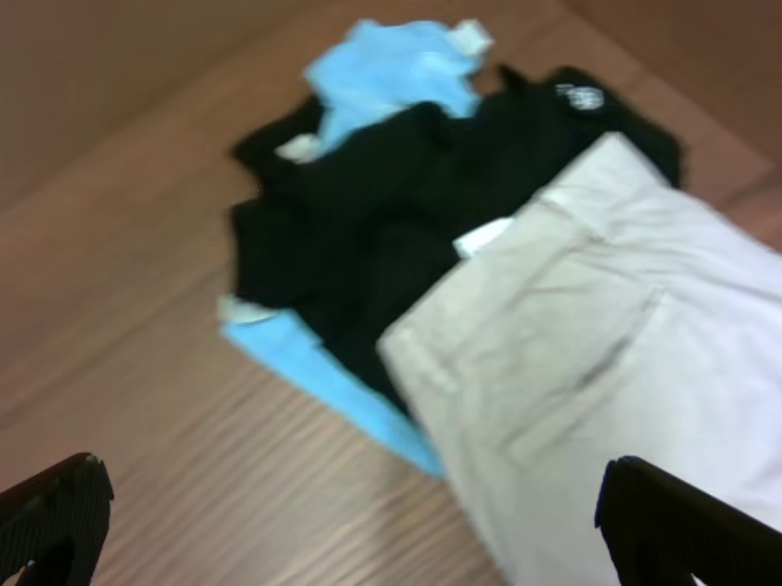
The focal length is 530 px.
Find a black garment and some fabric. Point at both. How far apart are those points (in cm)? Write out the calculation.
Black garment: pixel (355, 218), depth ≈ 34.6 cm
Fabric: pixel (396, 67), depth ≈ 44.5 cm
Gap across the image ≈ 14.6 cm
Depth gap = 44.5 - 34.6 = 9.9 cm
Straight-line distance = √(gap across the image² + depth gap²) = √(14.6² + 9.9²) = 17.6 cm
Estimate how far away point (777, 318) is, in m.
0.310
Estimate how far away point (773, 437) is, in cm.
29.9
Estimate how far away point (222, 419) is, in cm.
37.2
